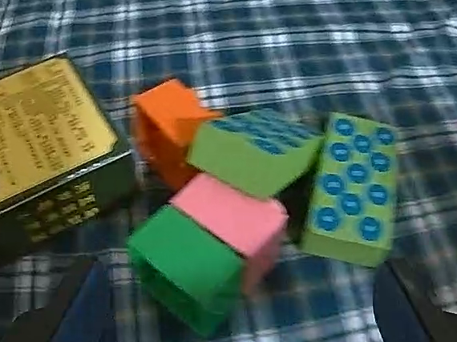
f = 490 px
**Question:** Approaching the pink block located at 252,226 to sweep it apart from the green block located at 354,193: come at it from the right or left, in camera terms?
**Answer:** Right

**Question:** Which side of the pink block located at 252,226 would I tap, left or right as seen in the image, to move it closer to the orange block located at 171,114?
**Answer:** Right

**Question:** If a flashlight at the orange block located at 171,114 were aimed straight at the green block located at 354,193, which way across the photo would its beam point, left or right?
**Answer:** Right

